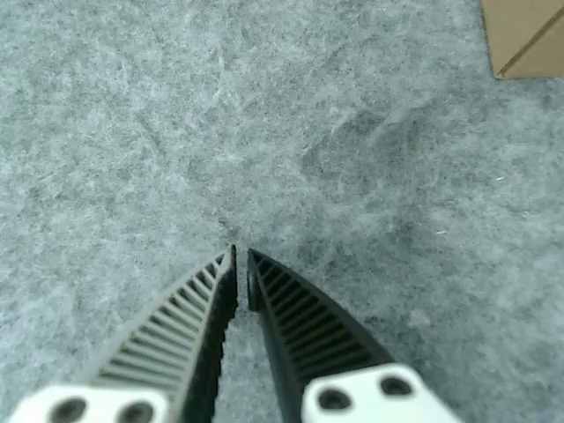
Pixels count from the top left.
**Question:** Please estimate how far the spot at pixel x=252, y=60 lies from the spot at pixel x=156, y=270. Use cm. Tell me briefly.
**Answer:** Just about 10.3 centimetres.

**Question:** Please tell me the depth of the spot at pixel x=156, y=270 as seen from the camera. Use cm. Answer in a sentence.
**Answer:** It's about 16.7 centimetres away.

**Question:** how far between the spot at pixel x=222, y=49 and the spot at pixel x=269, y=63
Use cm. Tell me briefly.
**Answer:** ~2.3 centimetres

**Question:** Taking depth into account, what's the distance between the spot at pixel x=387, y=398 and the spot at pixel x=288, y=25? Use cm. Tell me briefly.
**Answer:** Straight line: 16.6 centimetres.

